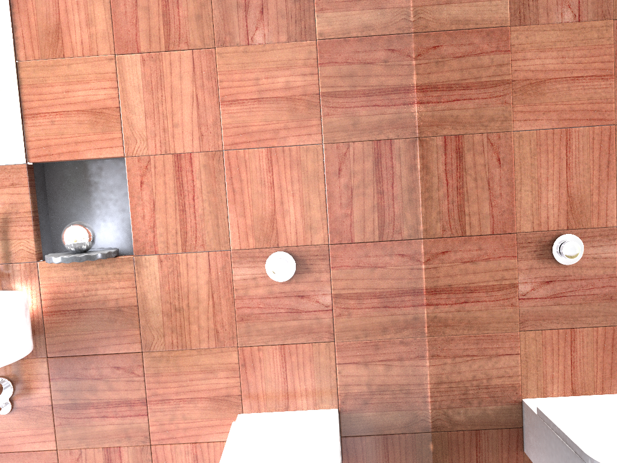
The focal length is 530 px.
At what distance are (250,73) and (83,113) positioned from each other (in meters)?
0.55

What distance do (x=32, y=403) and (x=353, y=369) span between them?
3.51ft

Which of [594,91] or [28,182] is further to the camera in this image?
[28,182]

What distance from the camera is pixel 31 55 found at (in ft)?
5.52

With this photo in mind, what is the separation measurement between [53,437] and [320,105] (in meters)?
1.40

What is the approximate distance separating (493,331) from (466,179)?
1.08 ft

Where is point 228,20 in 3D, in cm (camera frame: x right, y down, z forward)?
(-25, -65, 165)

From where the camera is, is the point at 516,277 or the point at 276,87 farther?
the point at 276,87

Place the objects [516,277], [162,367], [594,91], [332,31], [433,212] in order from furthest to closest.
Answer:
[162,367] > [332,31] > [433,212] > [516,277] > [594,91]

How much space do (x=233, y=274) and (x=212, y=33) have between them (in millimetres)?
757

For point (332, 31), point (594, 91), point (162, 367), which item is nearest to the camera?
point (594, 91)

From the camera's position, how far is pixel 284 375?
174 cm

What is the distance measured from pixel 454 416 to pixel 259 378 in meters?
0.64

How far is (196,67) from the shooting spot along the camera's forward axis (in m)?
1.67

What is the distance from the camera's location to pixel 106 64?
5.50ft

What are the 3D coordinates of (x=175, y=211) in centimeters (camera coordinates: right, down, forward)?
(-43, -6, 171)

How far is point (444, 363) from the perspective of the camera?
4.83 ft

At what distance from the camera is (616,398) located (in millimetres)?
596

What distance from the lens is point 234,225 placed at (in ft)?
5.60

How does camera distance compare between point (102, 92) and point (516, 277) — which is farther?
point (102, 92)

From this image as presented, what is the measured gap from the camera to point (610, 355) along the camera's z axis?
1.98ft

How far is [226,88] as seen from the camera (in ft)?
5.48

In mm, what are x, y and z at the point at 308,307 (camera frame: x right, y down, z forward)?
(-1, 246, 1724)
